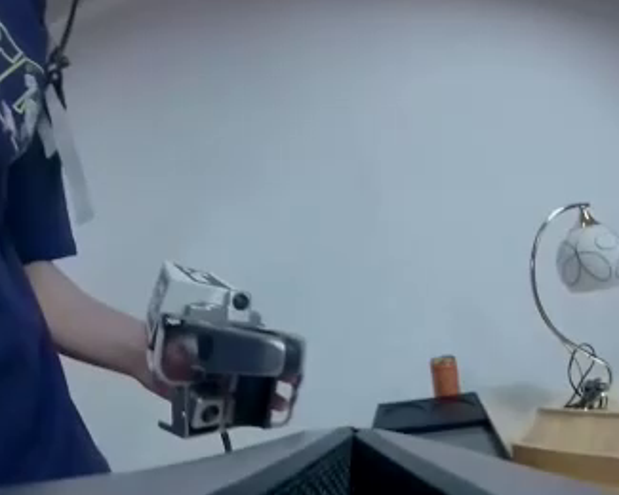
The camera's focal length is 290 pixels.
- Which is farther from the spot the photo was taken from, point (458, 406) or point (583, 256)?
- Point (458, 406).
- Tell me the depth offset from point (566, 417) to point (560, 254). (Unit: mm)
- 116 millimetres, approximately.
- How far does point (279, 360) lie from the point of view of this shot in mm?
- Approximately 174 millimetres.
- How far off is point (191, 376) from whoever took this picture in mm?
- Approximately 210 millimetres.
